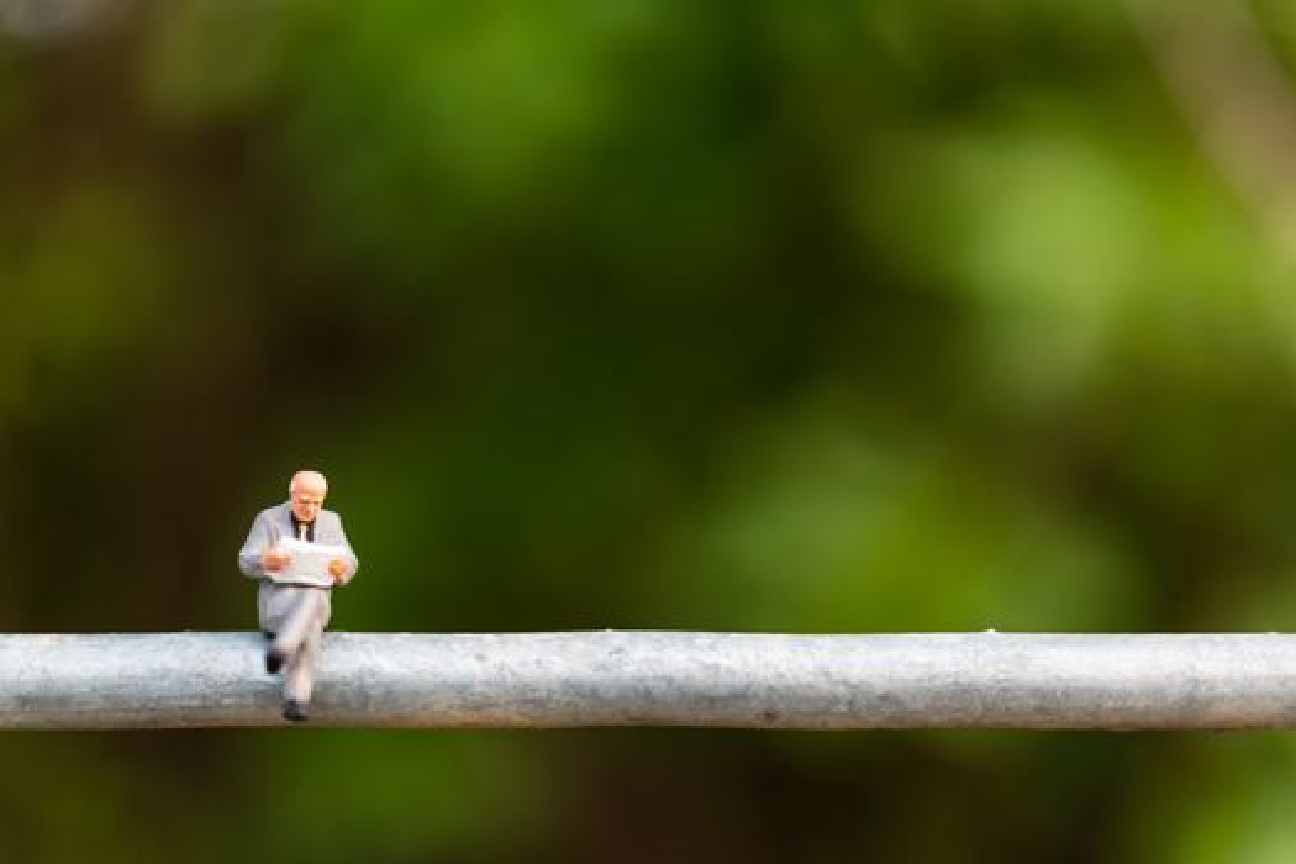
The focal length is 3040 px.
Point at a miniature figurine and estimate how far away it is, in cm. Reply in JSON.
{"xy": [297, 581], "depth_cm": 18.8}
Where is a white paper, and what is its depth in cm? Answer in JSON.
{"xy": [307, 561], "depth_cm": 19.1}
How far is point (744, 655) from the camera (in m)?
0.177
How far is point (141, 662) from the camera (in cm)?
17.2
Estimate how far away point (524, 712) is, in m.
0.174
